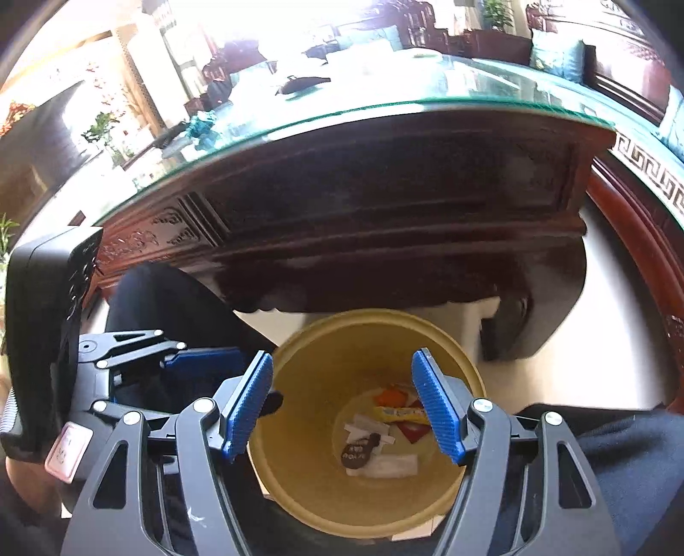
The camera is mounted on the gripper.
Query: Please tell me whether the point at (402, 462) or the point at (165, 106) is farther from the camera.
(A) the point at (165, 106)
(B) the point at (402, 462)
Result: A
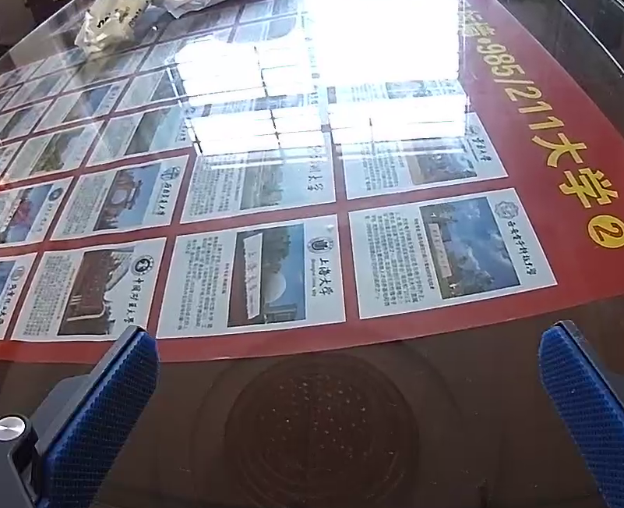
Query: Please tell me whether the point at (149, 261) or the point at (77, 393) is farther from the camera.
(A) the point at (77, 393)
(B) the point at (149, 261)
Result: B
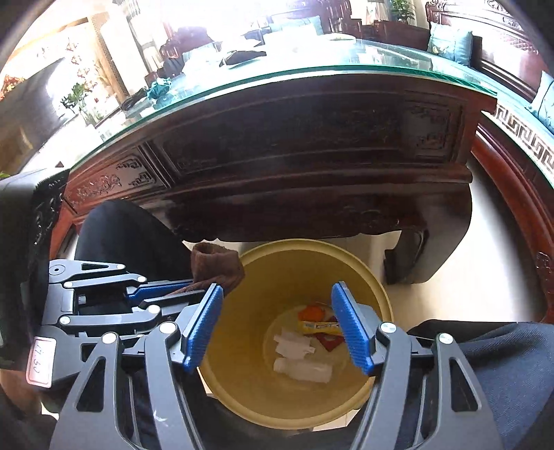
Query: Please tell me whether the point at (323, 331) or the point at (372, 325) is farther from the camera.
(A) the point at (372, 325)
(B) the point at (323, 331)
Result: B
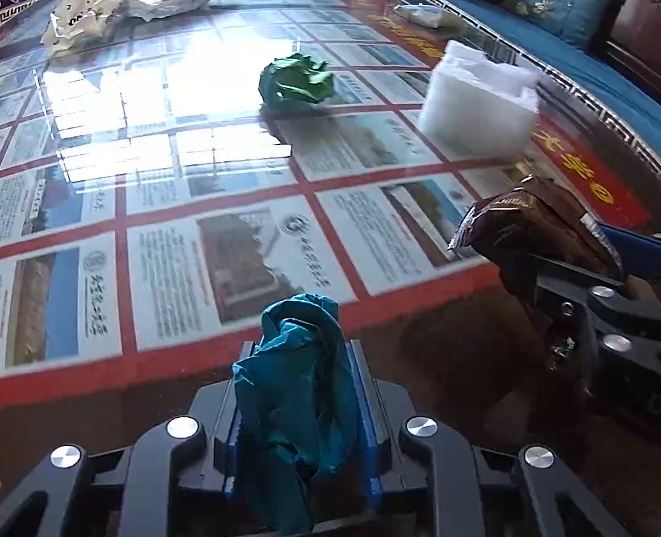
Query: Please tell me whether the point at (220, 243) or the point at (476, 168) is farther from the camera.
(A) the point at (476, 168)
(B) the point at (220, 243)
Result: A
